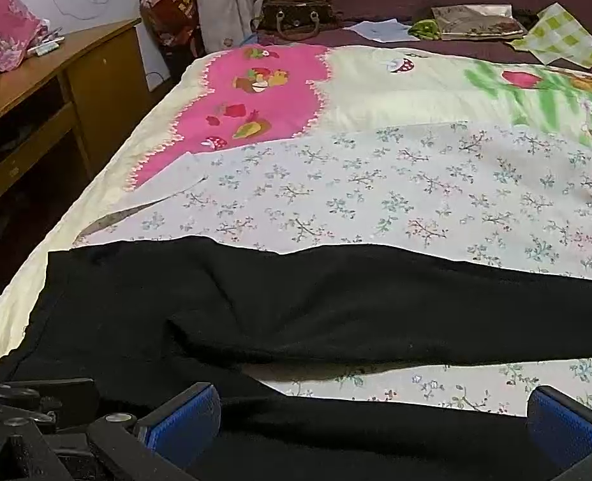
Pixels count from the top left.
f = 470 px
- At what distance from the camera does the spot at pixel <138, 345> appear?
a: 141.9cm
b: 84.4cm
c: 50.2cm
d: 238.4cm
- c
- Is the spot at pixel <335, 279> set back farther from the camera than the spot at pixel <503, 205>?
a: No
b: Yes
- a
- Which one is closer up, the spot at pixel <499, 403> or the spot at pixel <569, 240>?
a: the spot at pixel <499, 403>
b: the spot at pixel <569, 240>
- a
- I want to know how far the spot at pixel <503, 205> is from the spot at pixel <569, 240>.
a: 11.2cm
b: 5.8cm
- a
